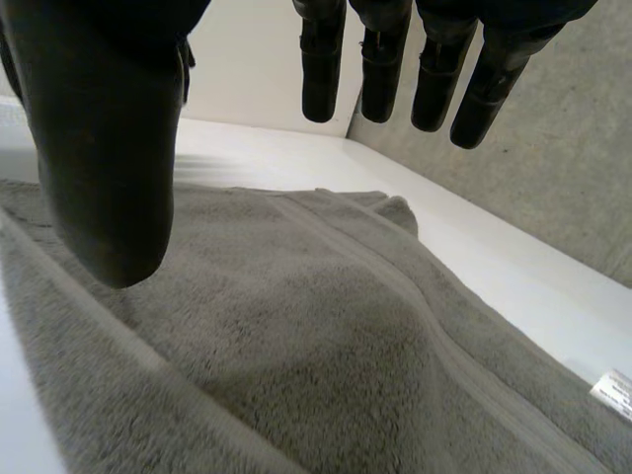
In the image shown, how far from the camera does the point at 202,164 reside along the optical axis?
1.549 ft

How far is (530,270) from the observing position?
0.479 metres

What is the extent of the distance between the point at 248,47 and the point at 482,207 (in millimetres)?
481

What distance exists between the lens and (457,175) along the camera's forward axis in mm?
696

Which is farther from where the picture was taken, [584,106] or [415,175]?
[415,175]

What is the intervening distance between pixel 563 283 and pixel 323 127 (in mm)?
551

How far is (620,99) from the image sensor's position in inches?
19.86

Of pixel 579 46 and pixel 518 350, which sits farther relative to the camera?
pixel 579 46

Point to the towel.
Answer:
(326, 337)

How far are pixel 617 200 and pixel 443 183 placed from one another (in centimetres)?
26.6

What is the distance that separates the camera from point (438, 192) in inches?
26.73

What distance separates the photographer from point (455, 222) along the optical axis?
55.6 cm

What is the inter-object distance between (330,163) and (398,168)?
0.174 m

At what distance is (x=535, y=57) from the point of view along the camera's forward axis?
582mm

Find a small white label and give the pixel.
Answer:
(618,393)

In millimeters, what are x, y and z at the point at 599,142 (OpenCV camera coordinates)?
(392, -124, 525)

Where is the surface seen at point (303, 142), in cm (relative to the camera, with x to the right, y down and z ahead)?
(-1.7, -17.1, 73.3)

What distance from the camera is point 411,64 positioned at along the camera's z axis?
0.762 metres
